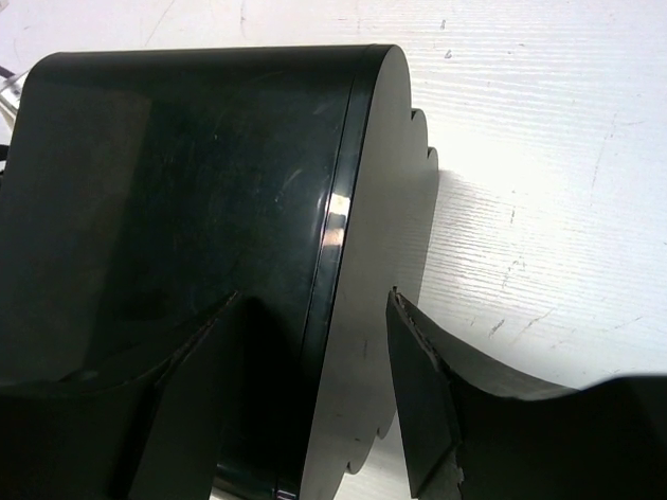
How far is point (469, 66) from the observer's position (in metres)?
0.320

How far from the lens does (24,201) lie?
0.200 metres

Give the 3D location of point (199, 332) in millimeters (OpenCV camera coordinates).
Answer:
(-34, 21, 103)

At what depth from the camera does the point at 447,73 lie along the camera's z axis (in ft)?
1.066

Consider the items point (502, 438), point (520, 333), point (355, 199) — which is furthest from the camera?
point (520, 333)

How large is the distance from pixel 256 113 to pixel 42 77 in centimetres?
13.1

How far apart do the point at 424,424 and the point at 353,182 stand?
8.0 centimetres

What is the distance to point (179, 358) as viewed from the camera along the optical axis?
88mm

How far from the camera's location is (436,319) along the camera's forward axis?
306 millimetres

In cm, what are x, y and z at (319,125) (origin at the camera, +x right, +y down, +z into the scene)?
(-0.5, -4.4, 14.8)

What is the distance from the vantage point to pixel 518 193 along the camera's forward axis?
0.297m

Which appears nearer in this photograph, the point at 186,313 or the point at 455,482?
the point at 455,482

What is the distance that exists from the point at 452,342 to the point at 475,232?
8.71 inches

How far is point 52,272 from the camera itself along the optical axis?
188mm

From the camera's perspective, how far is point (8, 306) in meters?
0.195

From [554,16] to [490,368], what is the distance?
0.322 meters

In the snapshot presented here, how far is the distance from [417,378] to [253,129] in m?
0.109

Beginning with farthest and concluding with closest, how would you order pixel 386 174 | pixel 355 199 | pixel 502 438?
pixel 386 174
pixel 355 199
pixel 502 438

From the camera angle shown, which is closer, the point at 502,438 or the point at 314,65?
the point at 502,438

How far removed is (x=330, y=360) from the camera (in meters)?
0.146

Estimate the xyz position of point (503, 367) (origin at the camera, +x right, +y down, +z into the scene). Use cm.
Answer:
(3.5, 2.4, 8.6)

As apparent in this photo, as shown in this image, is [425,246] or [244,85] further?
[425,246]

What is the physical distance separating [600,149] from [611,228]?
5.5 cm
